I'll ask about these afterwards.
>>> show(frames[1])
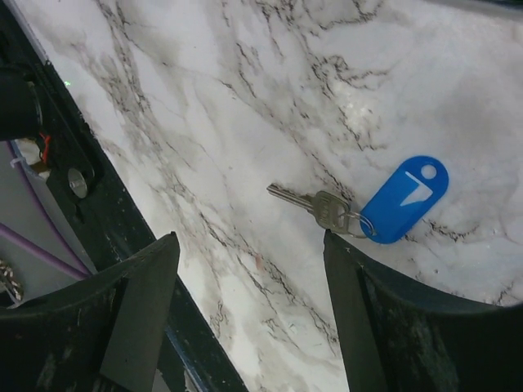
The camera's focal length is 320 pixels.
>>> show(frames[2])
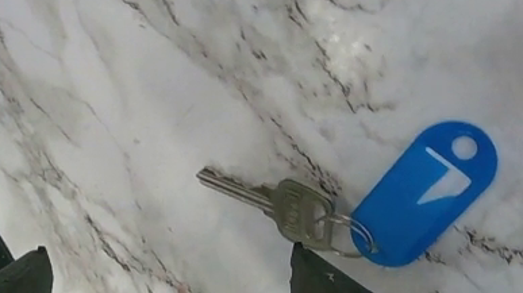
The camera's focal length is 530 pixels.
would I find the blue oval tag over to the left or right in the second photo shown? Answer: Right
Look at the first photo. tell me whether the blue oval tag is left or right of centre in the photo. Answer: Right
